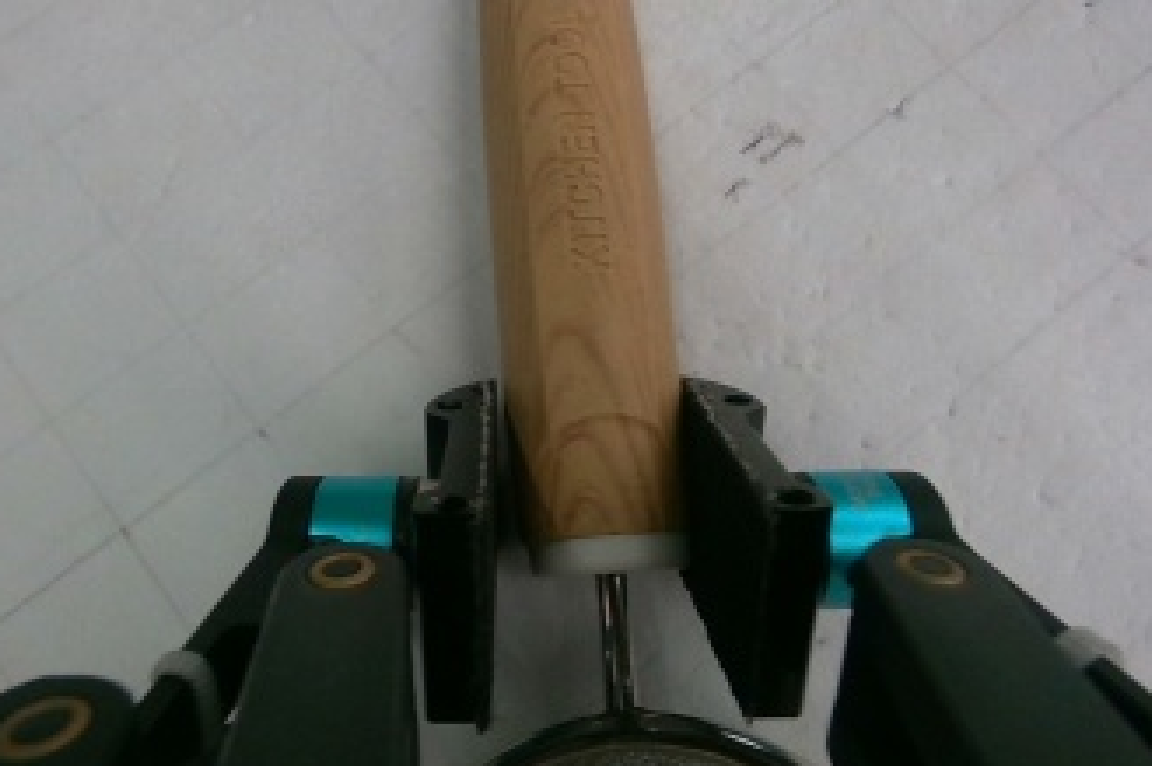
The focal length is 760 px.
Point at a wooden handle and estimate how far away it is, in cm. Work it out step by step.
Pixel: (572, 176)
Edges: (499, 279), (663, 265)
Size in pixels = √((663 − 499)² + (279 − 265)²) = 165 px
True size ≈ 2.0 cm
Distance = focal length × true size / size in pixels = 760 × 2.0 / 165 = 9.2 cm
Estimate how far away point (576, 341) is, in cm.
8.7
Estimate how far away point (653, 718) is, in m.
0.082
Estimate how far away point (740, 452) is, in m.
0.073
